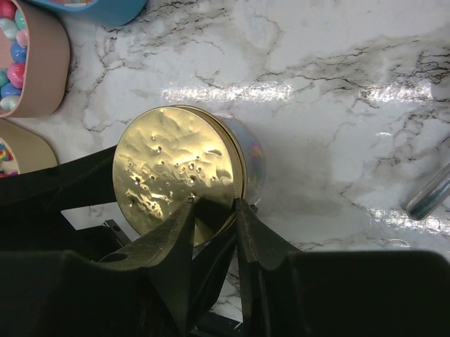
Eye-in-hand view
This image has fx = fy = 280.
With respect to the gripper tips, the lateral displacement of the blue tray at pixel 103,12 is 0.082 metres to the left.
From the fingertips, the distance to the gold lid at pixel 174,156 comes to 0.036 metres.
